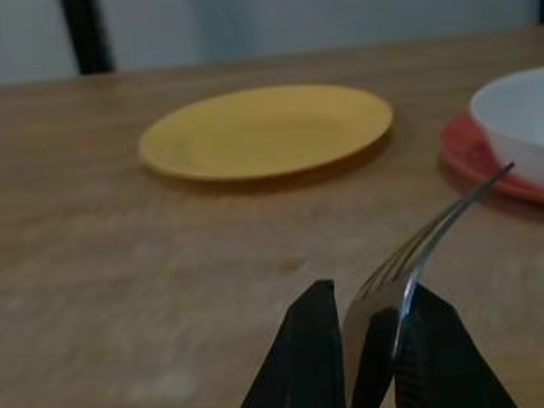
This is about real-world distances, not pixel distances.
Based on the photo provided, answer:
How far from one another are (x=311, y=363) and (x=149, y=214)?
1.100ft

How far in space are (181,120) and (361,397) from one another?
48.7 centimetres

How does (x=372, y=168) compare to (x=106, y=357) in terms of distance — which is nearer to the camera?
(x=106, y=357)

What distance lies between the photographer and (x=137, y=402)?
23.9cm

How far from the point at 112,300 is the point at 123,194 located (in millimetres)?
144

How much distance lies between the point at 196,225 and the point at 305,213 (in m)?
0.066

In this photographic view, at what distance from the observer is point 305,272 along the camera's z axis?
31.2 centimetres

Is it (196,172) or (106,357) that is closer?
(106,357)

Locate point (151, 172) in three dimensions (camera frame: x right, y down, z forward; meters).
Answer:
(-0.090, -0.023, 0.475)

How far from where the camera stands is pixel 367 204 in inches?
14.72

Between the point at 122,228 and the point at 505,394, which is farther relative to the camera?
the point at 122,228

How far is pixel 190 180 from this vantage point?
17.61 inches

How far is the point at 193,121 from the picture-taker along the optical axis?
0.562 m

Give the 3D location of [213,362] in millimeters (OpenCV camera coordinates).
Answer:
(-24, 64, 255)

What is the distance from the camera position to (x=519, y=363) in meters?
0.233

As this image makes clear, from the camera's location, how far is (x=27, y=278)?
1.129ft

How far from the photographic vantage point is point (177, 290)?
311 mm
